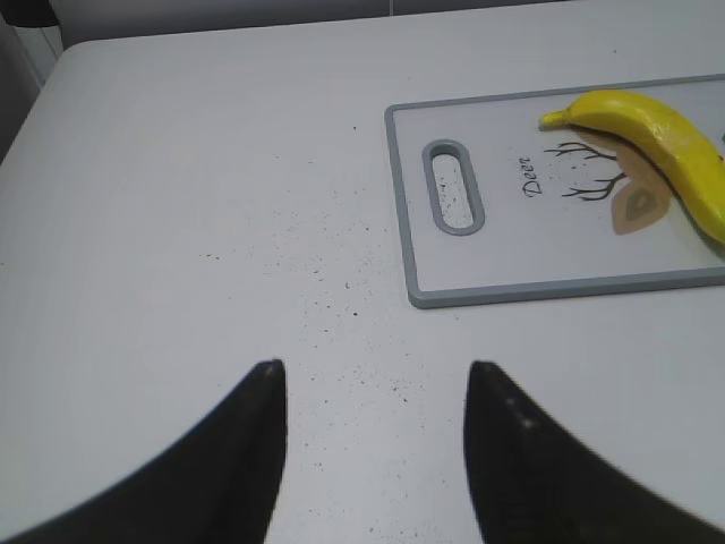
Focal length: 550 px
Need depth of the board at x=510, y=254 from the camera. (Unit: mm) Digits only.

401

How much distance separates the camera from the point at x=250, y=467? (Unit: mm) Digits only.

92

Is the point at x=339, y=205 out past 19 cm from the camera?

Yes.

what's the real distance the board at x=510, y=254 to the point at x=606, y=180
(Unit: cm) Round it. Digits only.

11

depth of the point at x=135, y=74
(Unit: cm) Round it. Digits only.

59

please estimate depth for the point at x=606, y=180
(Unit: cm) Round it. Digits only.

44

